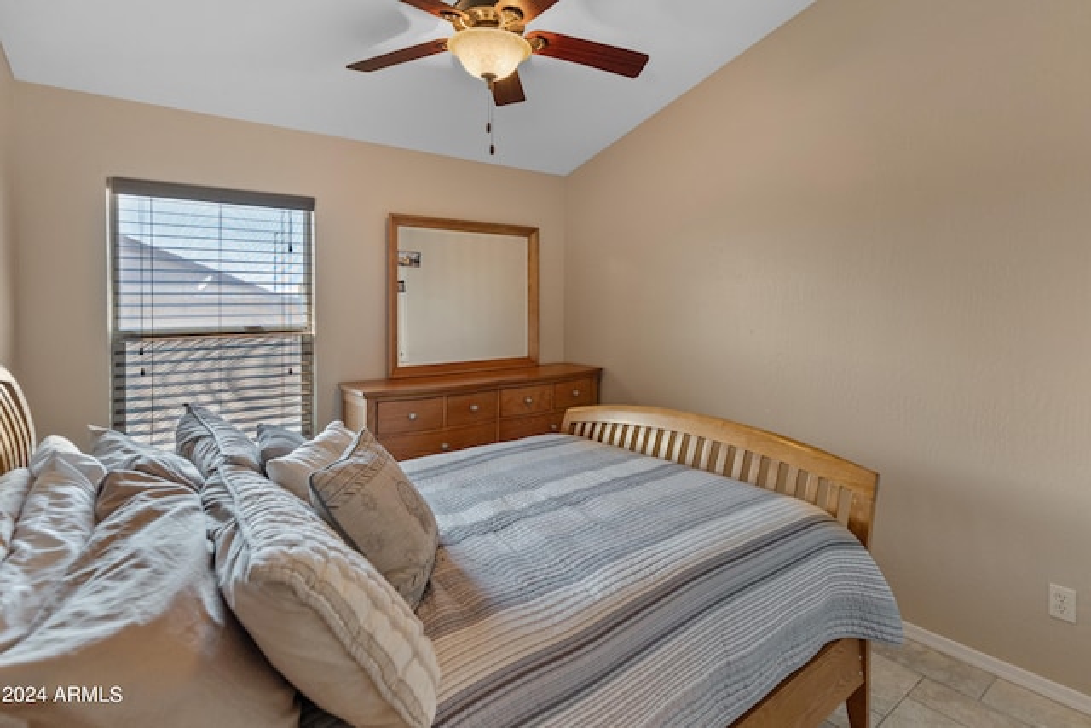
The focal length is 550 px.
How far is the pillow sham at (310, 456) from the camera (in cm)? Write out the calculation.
Edge pixels: (339, 421), (287, 491)
True span ≈ 22.5 cm
Span in pixels = √((339 - 287)² + (491 - 421)²) = 87 px
Distance = focal length × true span / span in pixels = 550 × 22.5 / 87 = 142.2 cm
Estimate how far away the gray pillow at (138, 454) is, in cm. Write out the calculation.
Edge pixels: (89, 442), (203, 483)
True span ≈ 29.7 cm
Span in pixels = √((203 - 89)² + (483 - 442)²) = 121 px
Distance = focal length × true span / span in pixels = 550 × 29.7 / 121 = 135.0 cm
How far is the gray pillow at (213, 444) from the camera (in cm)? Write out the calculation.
Edge pixels: (180, 418), (260, 471)
True span ≈ 27.0 cm
Span in pixels = √((260 - 180)² + (471 - 418)²) = 96 px
Distance = focal length × true span / span in pixels = 550 × 27.0 / 96 = 154.7 cm
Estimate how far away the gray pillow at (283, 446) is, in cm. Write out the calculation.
Edge pixels: (256, 439), (306, 439)
True span ≈ 14.5 cm
Span in pixels = 306 - 256 = 50 px
Distance = focal length × true span / span in pixels = 550 × 14.5 / 50 = 159.5 cm
